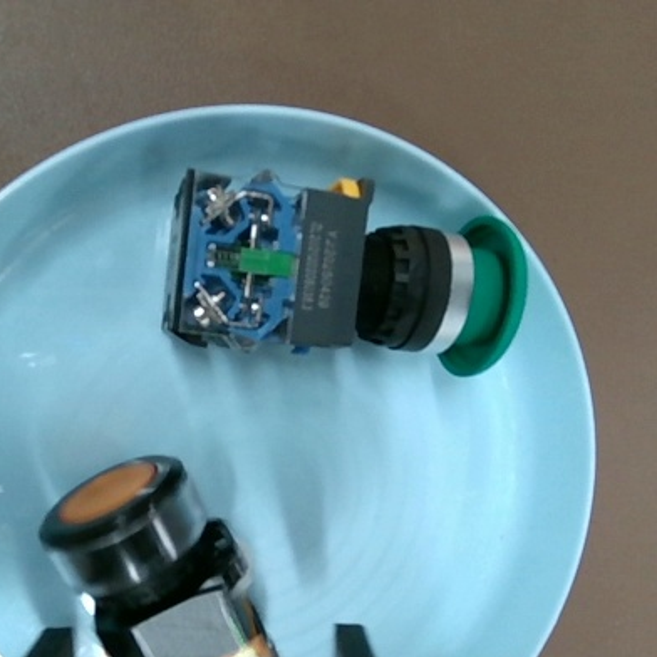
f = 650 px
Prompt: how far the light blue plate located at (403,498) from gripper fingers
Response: 6.9 cm

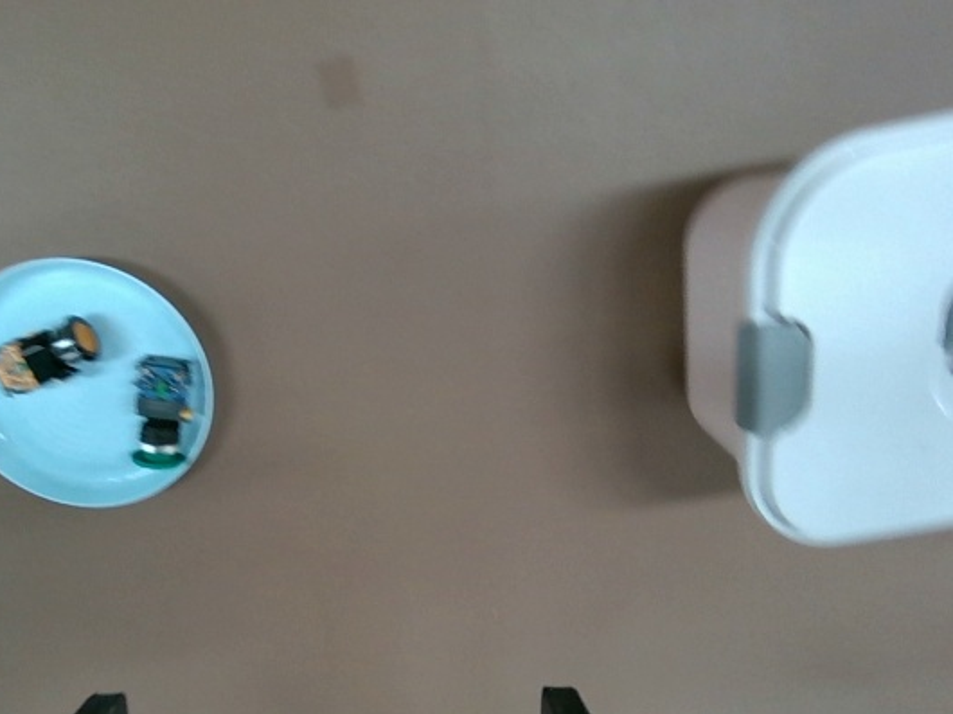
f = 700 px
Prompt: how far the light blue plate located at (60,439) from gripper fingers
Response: 44.2 cm

